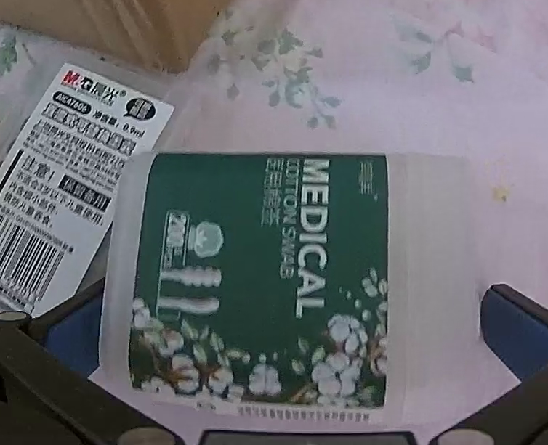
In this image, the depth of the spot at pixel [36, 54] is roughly 0.18 m.
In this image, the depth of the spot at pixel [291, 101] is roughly 0.17 m.
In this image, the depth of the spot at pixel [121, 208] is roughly 0.12 m.
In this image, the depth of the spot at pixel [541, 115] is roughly 0.16 m.
